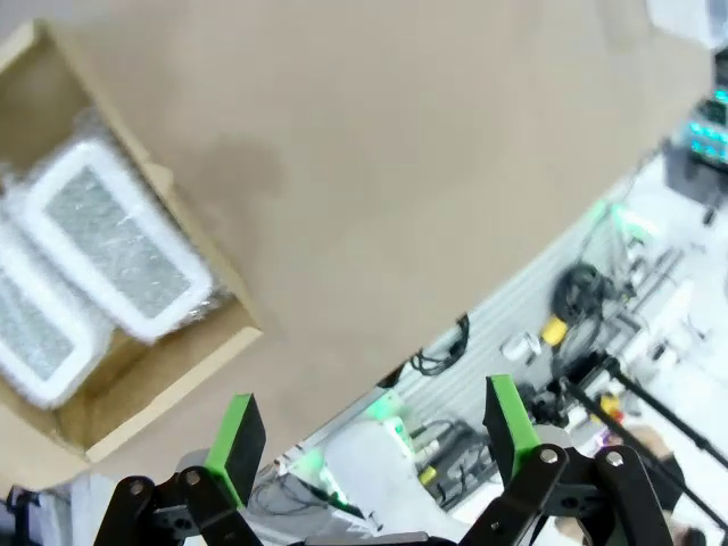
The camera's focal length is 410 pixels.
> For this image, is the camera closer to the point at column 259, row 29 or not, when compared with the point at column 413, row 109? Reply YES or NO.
YES.
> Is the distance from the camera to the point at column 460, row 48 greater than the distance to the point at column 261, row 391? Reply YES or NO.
NO.
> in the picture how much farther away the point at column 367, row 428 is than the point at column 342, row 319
26.8 centimetres.
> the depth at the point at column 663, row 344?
109.9 centimetres, roughly.
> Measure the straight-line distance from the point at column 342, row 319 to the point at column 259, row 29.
That's roughly 27.3 centimetres.
